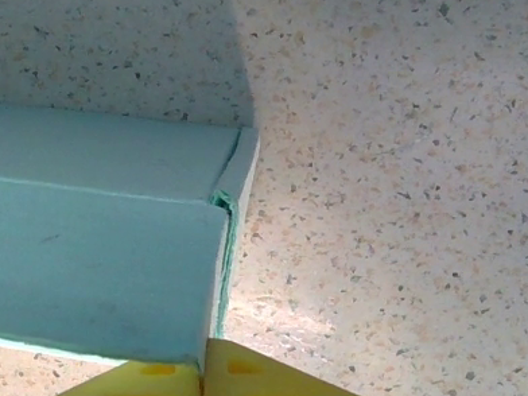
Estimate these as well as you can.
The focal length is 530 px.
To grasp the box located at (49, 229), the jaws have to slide left.
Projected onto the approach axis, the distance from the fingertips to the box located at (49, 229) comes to 0.018 m.
